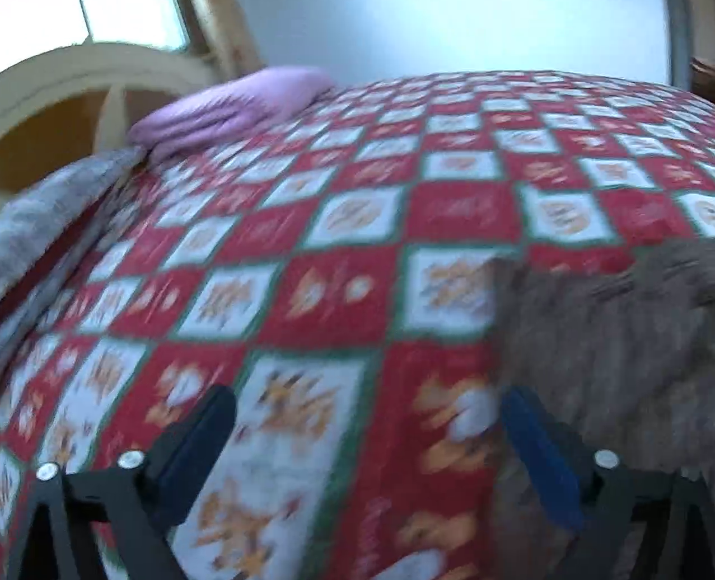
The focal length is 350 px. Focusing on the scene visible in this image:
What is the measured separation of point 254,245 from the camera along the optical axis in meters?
0.33

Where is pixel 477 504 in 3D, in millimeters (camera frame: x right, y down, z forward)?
(51, 93, 120)

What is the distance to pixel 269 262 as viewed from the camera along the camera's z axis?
11.74 inches

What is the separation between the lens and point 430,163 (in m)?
0.37

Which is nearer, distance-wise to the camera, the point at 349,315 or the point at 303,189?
the point at 349,315

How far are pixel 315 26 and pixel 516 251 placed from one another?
1890mm

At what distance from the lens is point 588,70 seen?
130.2cm

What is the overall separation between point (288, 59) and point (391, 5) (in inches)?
25.66

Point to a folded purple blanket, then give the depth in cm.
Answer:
(230, 106), 71.6 cm

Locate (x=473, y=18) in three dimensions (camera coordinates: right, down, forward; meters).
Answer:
(0.595, -1.422, 1.288)

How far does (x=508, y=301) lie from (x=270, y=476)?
162 mm

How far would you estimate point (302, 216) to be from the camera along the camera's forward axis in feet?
1.12

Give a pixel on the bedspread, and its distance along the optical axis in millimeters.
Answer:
[321, 224], 319 millimeters

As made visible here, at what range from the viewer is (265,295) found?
0.874ft

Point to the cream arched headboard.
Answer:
(40,97)

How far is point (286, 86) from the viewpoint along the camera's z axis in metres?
0.78

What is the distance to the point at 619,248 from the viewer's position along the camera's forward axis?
0.700 ft

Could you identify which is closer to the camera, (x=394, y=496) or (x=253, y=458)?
(x=394, y=496)

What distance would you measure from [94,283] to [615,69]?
240.8cm

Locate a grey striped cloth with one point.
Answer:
(13, 241)

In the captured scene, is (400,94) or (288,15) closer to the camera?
(400,94)
